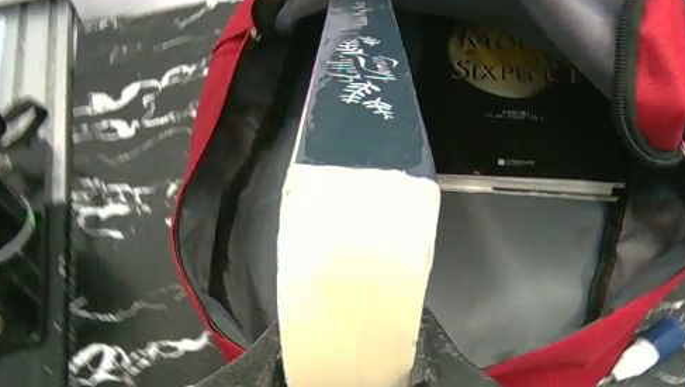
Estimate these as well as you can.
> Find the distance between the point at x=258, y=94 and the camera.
The point at x=258, y=94 sits about 42.7cm away.
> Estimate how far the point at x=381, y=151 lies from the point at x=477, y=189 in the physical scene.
Looks like 36.0cm.
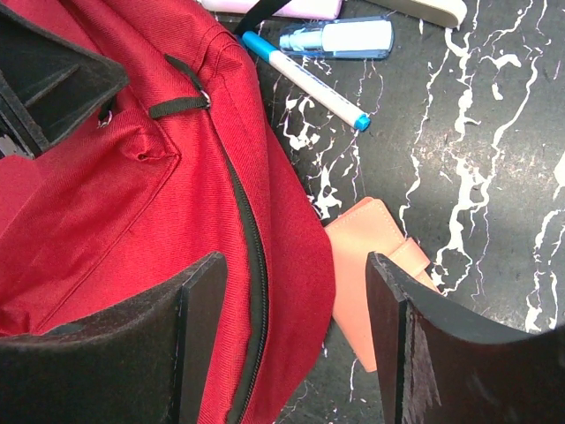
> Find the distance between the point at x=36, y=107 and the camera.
The point at x=36, y=107 sits about 20.6cm away.
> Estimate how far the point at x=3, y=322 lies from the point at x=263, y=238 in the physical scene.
Looks like 26.9cm.
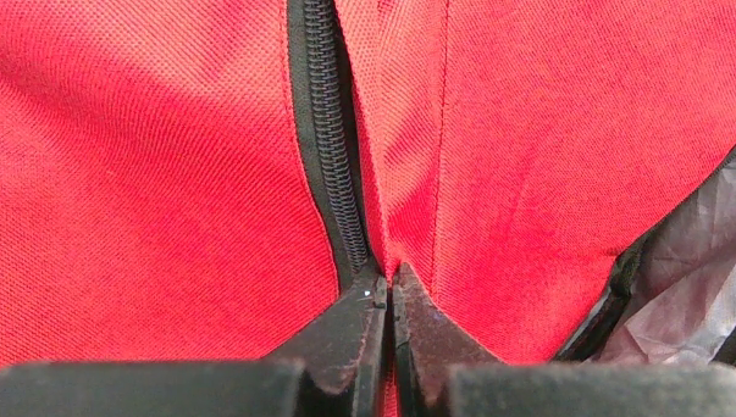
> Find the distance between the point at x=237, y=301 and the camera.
The point at x=237, y=301 sits about 18.8cm away.
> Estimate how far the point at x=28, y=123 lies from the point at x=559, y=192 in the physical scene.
Looks like 19.0cm.
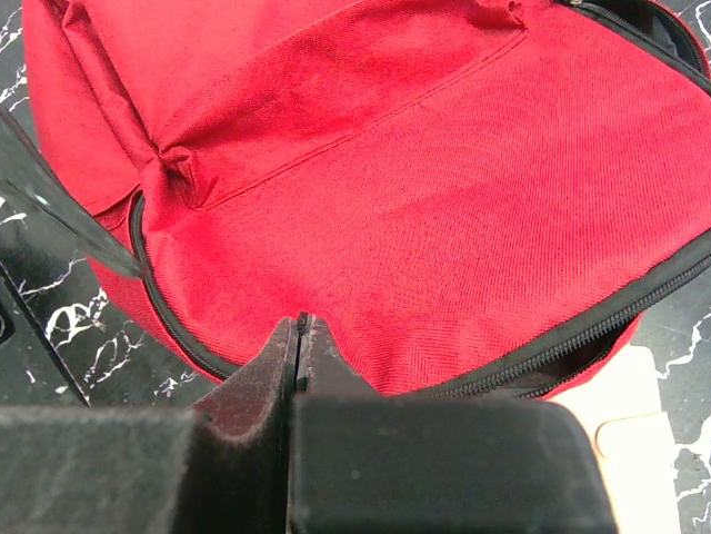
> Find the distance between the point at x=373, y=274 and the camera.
The point at x=373, y=274 sits about 21.7cm away.
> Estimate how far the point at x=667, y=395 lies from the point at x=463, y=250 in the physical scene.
Looks like 17.7cm.
